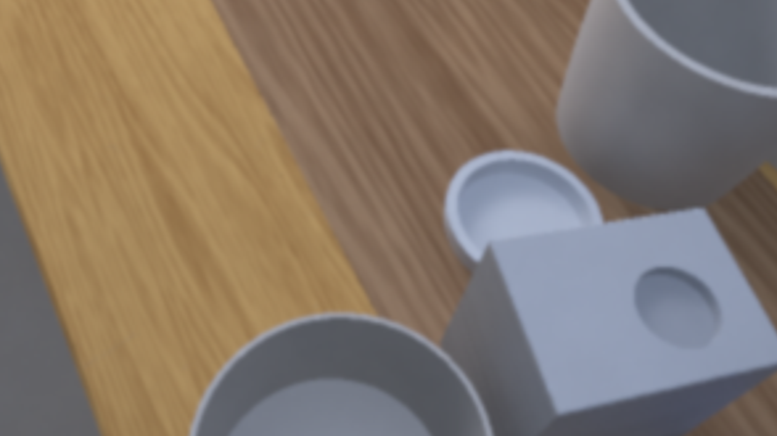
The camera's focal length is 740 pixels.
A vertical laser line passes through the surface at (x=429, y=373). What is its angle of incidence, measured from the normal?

87 degrees.

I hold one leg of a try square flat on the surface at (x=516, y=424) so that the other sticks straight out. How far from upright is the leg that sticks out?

90 degrees.

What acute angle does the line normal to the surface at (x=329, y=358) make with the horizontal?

4 degrees.

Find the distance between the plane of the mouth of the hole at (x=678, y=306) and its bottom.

0.5 centimetres.

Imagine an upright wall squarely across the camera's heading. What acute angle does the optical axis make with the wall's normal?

55 degrees.

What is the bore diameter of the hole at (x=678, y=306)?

2.8 centimetres.

